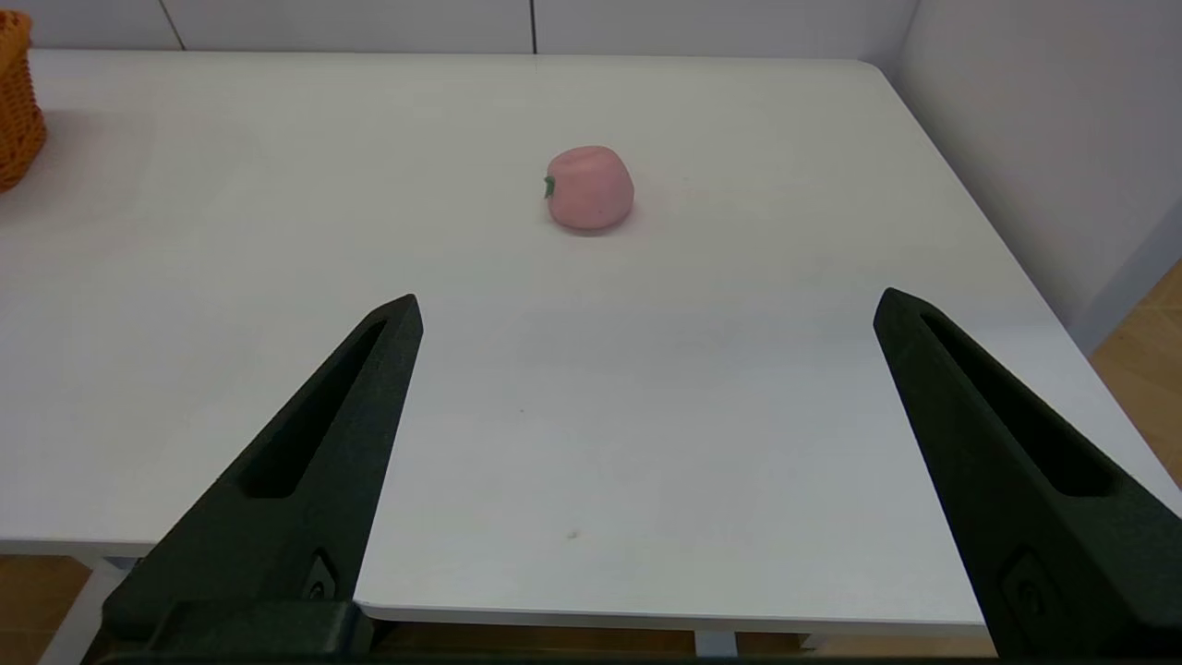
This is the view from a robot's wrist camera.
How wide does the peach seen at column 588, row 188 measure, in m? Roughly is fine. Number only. 0.06
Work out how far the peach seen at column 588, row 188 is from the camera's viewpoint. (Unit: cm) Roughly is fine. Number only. 40
